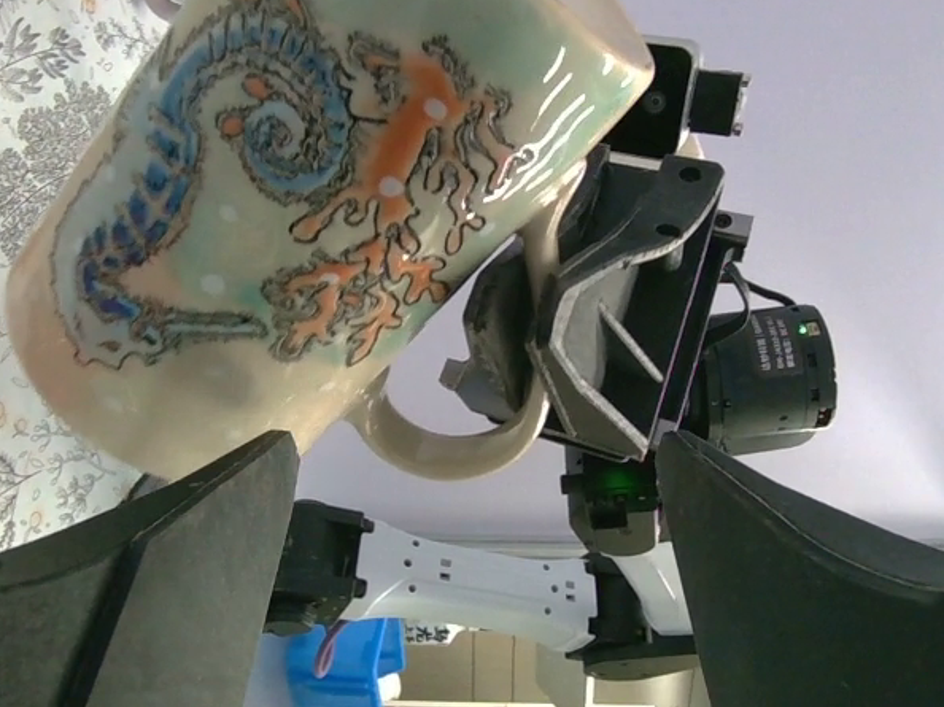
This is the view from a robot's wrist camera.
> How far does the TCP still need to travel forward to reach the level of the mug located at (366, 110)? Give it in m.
0.018 m
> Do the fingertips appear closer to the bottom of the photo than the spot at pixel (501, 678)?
No
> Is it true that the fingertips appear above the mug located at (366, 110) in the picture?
No
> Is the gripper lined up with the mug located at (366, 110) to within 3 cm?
No
